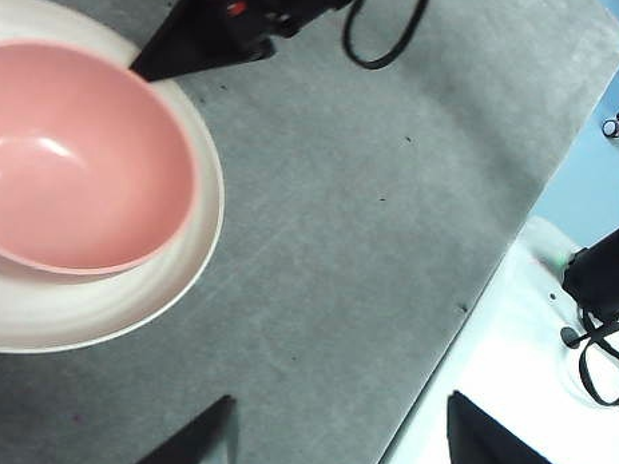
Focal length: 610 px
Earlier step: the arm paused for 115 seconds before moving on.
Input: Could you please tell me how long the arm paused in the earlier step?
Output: 115 seconds
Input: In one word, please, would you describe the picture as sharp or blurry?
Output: Blurry
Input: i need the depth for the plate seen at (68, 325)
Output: The camera is 0.304 m from the plate seen at (68, 325).
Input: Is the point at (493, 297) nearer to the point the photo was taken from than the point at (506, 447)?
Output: Nope.
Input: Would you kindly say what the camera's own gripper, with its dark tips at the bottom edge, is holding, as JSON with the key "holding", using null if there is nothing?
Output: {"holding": null}
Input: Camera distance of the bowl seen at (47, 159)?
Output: Estimated at 0.352 m.
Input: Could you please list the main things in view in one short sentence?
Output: A pink bowl, a white dish, a grey surface, and some black equipment with cables are in view.
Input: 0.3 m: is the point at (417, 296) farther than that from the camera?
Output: Yep.
